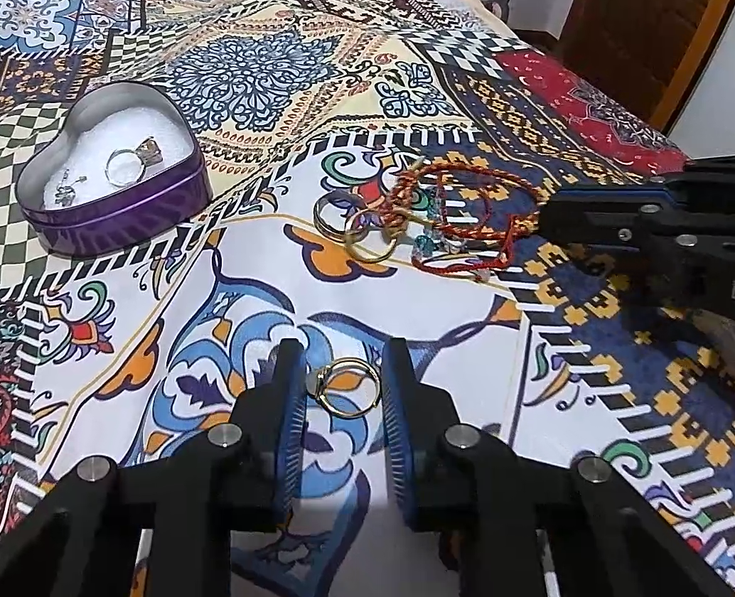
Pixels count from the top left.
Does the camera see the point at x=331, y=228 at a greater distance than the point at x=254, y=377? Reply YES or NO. YES
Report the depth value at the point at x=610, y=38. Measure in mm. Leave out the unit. 1468
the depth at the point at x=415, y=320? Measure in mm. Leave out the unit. 141
